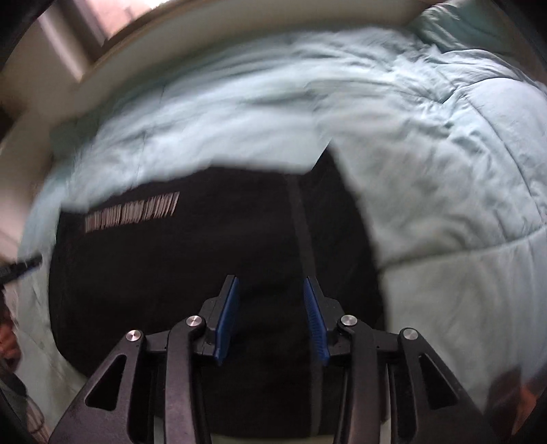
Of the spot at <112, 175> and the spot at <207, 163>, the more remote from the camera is the spot at <112, 175>.
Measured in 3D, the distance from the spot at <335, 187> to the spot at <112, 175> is 45 cm.
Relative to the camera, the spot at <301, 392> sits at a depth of 14 cm.
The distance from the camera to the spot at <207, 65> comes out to 42 cm.
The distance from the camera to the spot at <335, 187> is 25 cm.
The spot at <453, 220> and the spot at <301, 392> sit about 27 cm from each other.
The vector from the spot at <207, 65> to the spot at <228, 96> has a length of 19 cm.
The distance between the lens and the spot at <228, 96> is 37 cm.
